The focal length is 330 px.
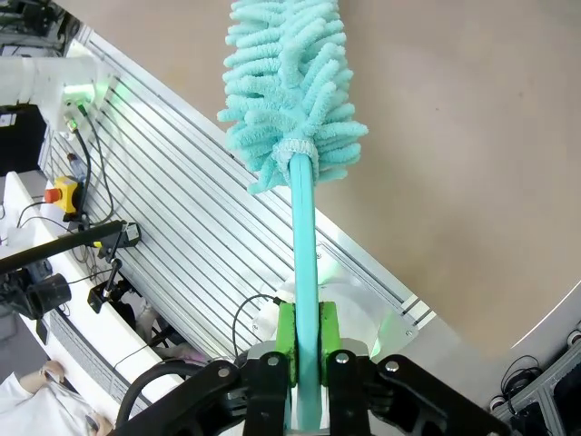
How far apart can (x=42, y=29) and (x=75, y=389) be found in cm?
141.5

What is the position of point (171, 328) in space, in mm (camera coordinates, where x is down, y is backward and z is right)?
(241, -739, -261)

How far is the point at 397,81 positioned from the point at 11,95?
0.64 metres

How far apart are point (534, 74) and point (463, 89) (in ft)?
0.28

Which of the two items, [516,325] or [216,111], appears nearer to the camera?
[516,325]

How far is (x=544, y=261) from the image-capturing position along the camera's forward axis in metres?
0.28

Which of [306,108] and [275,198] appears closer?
[306,108]

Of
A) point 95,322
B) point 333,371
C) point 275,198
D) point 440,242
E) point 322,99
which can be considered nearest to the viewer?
point 333,371

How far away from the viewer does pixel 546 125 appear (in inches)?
9.91

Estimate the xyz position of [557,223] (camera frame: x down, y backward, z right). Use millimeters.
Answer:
(-3, -269, 301)

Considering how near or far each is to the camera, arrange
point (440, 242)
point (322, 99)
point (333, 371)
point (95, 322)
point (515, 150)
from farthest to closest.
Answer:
point (95, 322), point (440, 242), point (515, 150), point (322, 99), point (333, 371)

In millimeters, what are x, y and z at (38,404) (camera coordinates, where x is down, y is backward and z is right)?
(624, -814, -851)

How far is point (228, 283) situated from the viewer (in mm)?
627

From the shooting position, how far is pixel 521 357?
96.9 cm

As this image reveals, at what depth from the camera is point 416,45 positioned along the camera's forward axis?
0.965 ft

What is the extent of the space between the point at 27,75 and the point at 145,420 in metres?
0.65

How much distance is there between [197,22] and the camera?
1.312 feet

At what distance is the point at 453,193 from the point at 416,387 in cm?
28.8

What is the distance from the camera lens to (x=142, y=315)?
73.0cm

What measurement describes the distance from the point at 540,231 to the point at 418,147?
0.549 feet

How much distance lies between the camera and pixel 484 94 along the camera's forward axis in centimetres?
27.6

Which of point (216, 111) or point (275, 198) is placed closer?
point (216, 111)

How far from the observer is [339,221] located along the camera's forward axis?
388 millimetres
